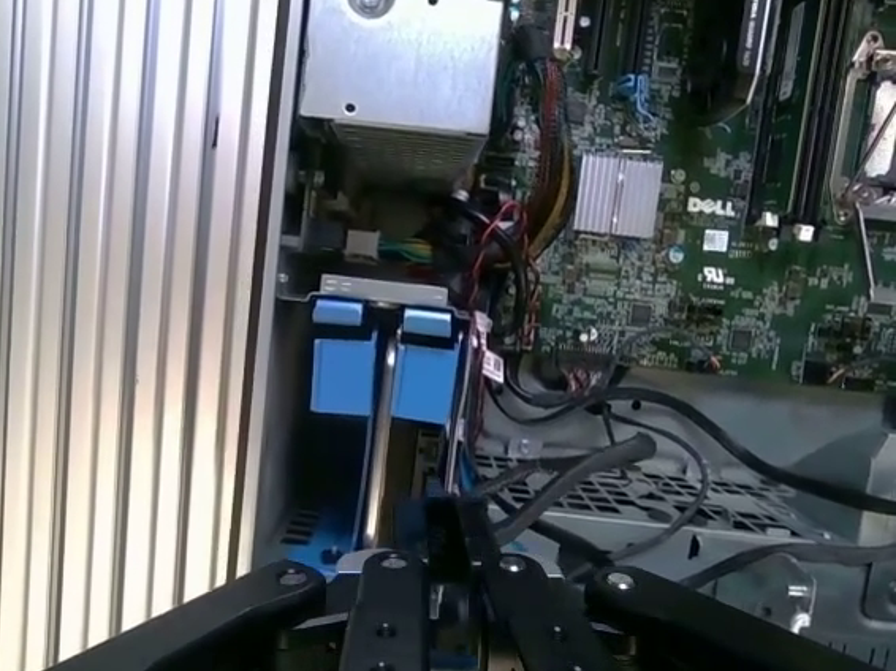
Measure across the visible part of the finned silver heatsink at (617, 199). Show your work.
Actual size ≈ 4.3 cm
Endpoints: (613, 235), (623, 154)
Size in pixels = √((623 − 613)² + (235 − 154)²) = 82 px
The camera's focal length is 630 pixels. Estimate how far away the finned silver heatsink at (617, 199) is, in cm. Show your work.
Depth = focal length × actual size ÷ size in pixels = 630 × 4.3 ÷ 82 = 33.0 cm
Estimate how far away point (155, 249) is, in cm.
36.9
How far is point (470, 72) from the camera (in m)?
0.202
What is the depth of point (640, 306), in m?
0.351
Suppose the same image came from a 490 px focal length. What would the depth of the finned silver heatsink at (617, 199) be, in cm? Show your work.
Depth = focal length × actual size ÷ size in pixels = 490 × 4.3 ÷ 82 = 25.7 cm
